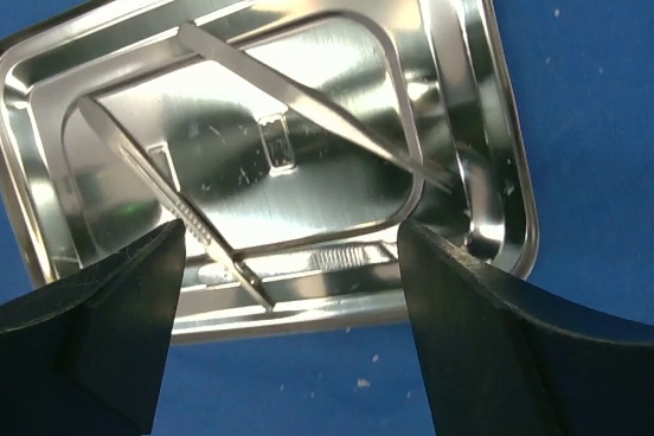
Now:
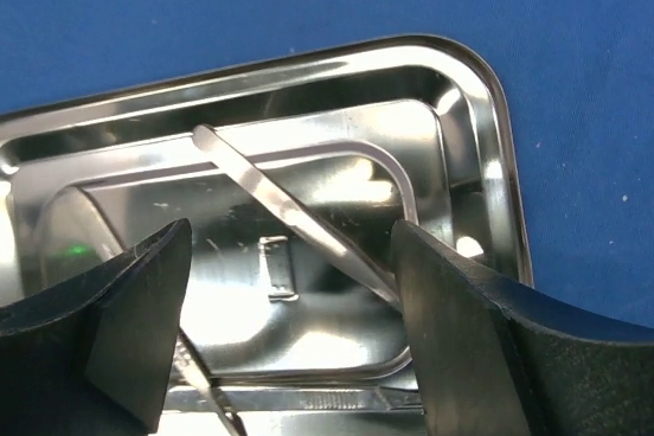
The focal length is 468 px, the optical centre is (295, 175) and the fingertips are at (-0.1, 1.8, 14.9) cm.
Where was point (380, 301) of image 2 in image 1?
[378, 159]
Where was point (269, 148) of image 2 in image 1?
[250, 30]
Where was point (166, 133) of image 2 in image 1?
[152, 33]
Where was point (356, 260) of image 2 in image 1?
[348, 124]
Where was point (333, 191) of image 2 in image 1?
[318, 62]
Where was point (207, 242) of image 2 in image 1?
[210, 129]
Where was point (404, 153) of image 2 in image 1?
[382, 11]
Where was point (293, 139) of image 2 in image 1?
[270, 17]
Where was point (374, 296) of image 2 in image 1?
[372, 155]
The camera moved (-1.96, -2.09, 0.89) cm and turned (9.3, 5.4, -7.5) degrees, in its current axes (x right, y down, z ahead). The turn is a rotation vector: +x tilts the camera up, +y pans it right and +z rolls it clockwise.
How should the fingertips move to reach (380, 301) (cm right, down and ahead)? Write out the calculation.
In image 1: (378, 159)
Lens distortion: small
With the camera's turn undone = (378, 159) rotated by (-9.3, -5.4, 7.5) degrees = (330, 243)
Parallax in y = 243 - 301 = -58 px
Pixels from centre = 243 - 175 = 68 px
Depth = (focal length × move down - pixels from centre × move ahead) / parallax = (468 × (-2.09) - 68 × 0.89) / (-58) = (-978.12 - 60.52) / (-58) = -1038.64 / (-58) = 17.9 cm
Right of the camera = (x - centre x) × depth / focal length = (380 - 295) × 17.9 / 468 = 3.3 cm
Down from the camera = (y - centre y) × depth / focal length = (301 - 175) × 17.9 / 468 = 4.8 cm
From the fingertips = (right, down, depth) - fingertips = (3.3, 4.8, 17.9) - (-0.1, 1.8, 14.9) = (3.4, 3.0, 3.0) cm
Between the fingers? no
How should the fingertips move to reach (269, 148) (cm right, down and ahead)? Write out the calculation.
In image 1: (250, 30)
Lens distortion: small
With the camera's turn undone = (250, 30) rotated by (-9.3, -5.4, 7.5) degrees = (222, 101)
Parallax in x = 222 - 269 = -47 px
Pixels from centre = 222 - 295 = -73 px
Depth = (focal length × move right - pixels from centre × move ahead) / parallax = (468 × (-1.96) - (-73) × 0.89) / (-47) = (-917.28 - (-64.97)) / (-47) = -852.31 / (-47) = 18.1 cm
Right of the camera = (x - centre x) × depth / focal length = (269 - 295) × 18.1 / 468 = -1.0 cm
Down from the camera = (y - centre y) × depth / focal length = (148 - 175) × 18.1 / 468 = -1.0 cm
From the fingertips = (right, down, depth) - fingertips = (-1.0, -1.0, 18.1) - (-0.1, 1.8, 14.9) = (-0.9, -2.8, 3.2) cm
Between the fingers? no
